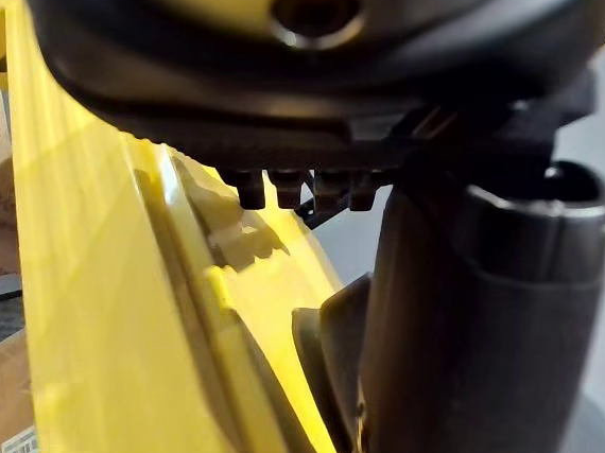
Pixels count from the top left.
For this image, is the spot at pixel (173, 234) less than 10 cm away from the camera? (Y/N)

Y

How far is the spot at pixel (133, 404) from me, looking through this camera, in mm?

Around 66 mm

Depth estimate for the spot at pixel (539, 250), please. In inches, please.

Around 1.6 in

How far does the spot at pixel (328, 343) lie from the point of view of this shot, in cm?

Around 8.5 cm

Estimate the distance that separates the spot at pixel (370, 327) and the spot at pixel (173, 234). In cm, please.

Around 5.1 cm

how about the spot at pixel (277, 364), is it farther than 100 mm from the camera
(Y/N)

N

